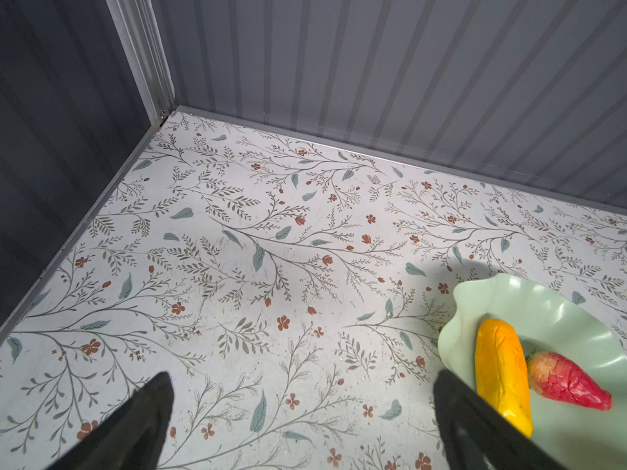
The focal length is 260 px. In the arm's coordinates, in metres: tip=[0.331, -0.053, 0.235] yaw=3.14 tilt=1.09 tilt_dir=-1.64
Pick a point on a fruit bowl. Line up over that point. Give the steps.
Fruit bowl: at (601, 447)
Going straight down, the gripper lands at: (274, 420)
Gap right in the image ~ 0.335 m
Gap up in the image ~ -0.024 m
Image right, in the arm's axes = (cos(yaw), sin(yaw)) = (cos(3.14), sin(3.14)) = (-1.000, 0.002)
Image up, in the arm's axes = (-sin(yaw), cos(yaw)) = (-0.002, -1.000)
Move = gap right * image right + gap up * image up = 0.335 * (-1.000, 0.002) + (-0.024) * (-0.002, -1.000) = (-0.335, 0.025) m
Target = tip + move = (0.331, -0.053) + (-0.335, 0.025) = (-0.004, -0.028) m
Length of the move = sqrt((-0.335)**2 + 0.025**2) = 0.336 m
Already lined up (within 0.02 m)? 0.336 >= 0.02, so no
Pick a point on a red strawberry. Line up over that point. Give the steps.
Red strawberry: at (559, 380)
Going straight down, the gripper lands at: (274, 420)
Gap right in the image ~ 0.303 m
Gap up in the image ~ 0.030 m
Image right, in the arm's axes = (cos(yaw), sin(yaw)) = (cos(3.14), sin(3.14)) = (-1.000, 0.002)
Image up, in the arm's axes = (-sin(yaw), cos(yaw)) = (-0.002, -1.000)
Move = gap right * image right + gap up * image up = 0.303 * (-1.000, 0.002) + 0.030 * (-0.002, -1.000) = (-0.303, -0.029) m
Target = tip + move = (0.331, -0.053) + (-0.303, -0.029) = (0.028, -0.082) m
Length of the move = sqrt((-0.303)**2 + (-0.029)**2) = 0.304 m
Already lined up (within 0.02 m)? 0.304 >= 0.02, so no
